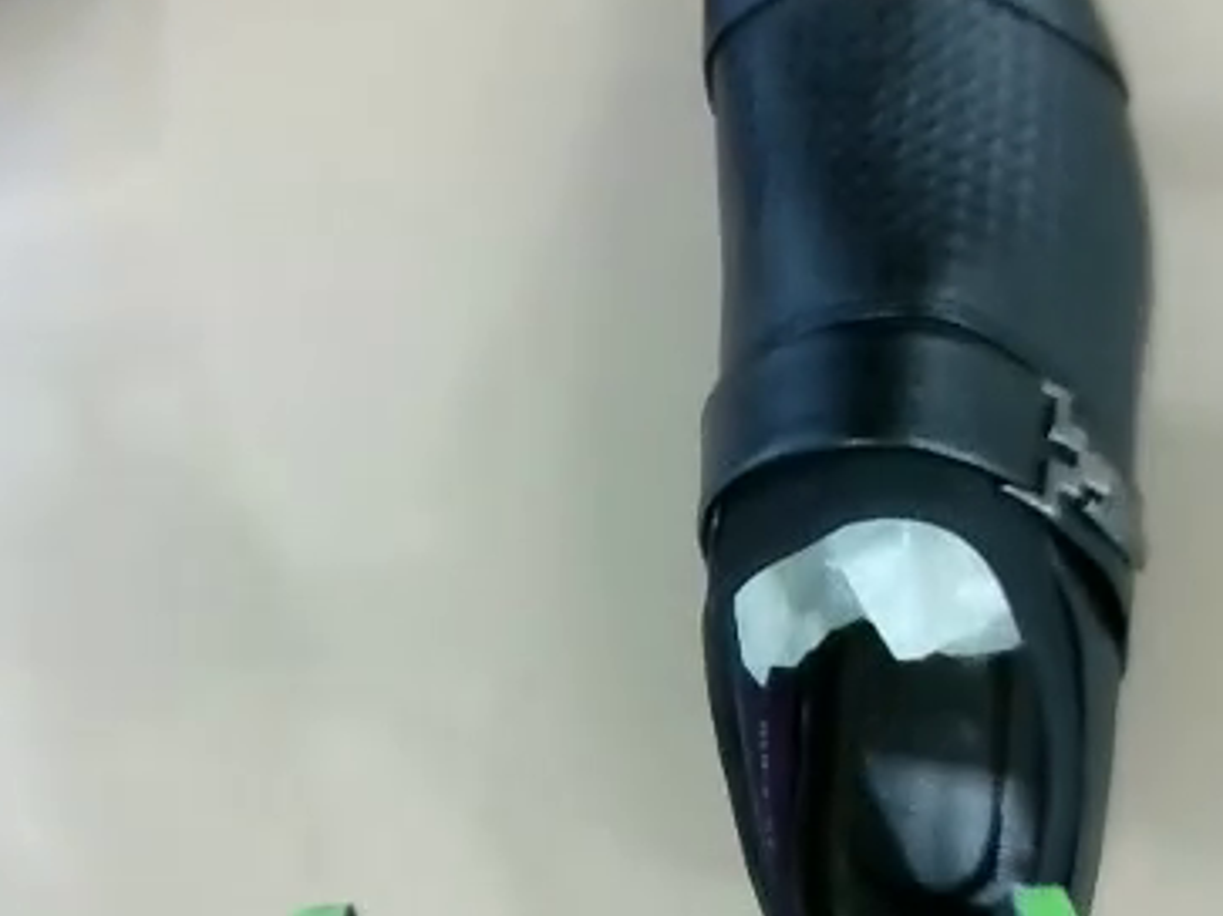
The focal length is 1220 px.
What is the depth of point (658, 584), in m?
0.301
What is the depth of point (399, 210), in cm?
30.0
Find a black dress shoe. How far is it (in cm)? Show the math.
Position in the image: (938, 230)
Edge pixels: (706, 424), (1134, 427)
Size in the image = √((1134 − 706)² + (427 − 424)²) = 428 px
Real size ≈ 7.4 cm
Distance = focal length × real size ÷ size in the image = 1220 × 7.4 ÷ 428 = 21.1 cm
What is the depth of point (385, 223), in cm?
30.2
